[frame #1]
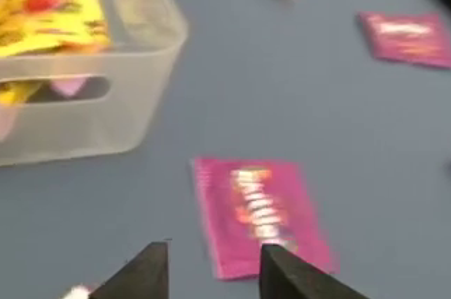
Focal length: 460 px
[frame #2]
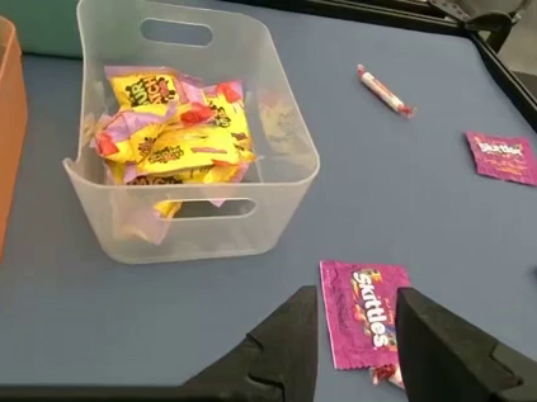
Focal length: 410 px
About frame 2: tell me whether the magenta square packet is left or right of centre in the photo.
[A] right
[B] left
A
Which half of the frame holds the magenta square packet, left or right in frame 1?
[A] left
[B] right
B
